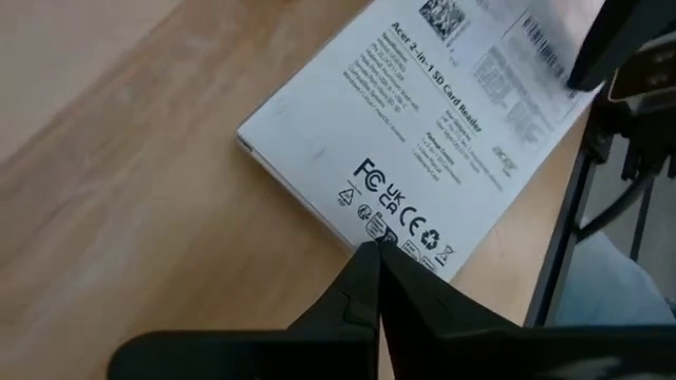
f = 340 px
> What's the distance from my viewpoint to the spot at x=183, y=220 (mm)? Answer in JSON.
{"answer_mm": 84}
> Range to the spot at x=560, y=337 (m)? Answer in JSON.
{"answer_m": 0.035}
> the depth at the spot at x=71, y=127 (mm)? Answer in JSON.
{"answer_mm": 76}
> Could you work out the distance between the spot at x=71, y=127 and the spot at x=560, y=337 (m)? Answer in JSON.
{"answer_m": 0.097}
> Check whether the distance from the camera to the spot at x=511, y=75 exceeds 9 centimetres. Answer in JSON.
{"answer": true}
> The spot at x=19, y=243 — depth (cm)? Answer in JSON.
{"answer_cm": 7.1}
